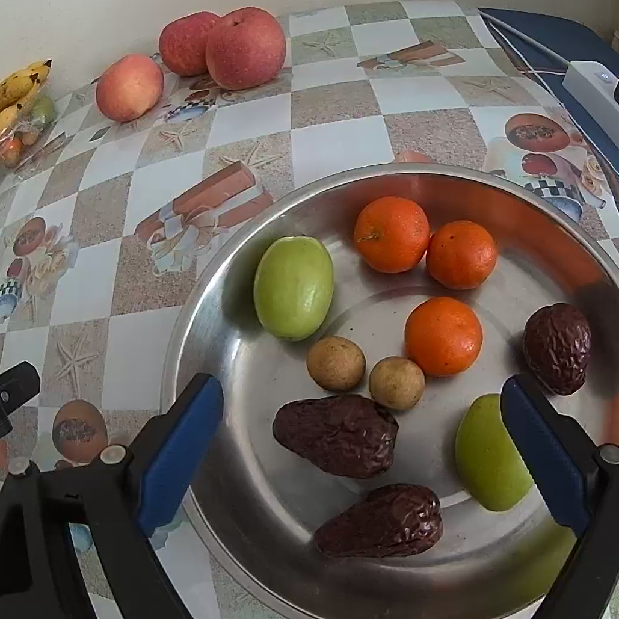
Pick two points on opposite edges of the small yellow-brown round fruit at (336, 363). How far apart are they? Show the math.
Real span ≈ 2.6 cm
Opposite edges: (306, 363), (365, 363)
Span in pixels = 365 - 306 = 59 px
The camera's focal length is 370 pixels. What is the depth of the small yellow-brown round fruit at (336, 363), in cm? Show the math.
Depth = focal length · real span / span in pixels = 370 · 2.6 / 59 = 16.3 cm
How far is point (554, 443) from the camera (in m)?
0.07
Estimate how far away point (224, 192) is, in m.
0.23
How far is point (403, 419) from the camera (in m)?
0.17
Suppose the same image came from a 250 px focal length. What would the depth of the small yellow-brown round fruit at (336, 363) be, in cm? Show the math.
Depth = focal length · real span / span in pixels = 250 · 2.6 / 59 = 11.0 cm
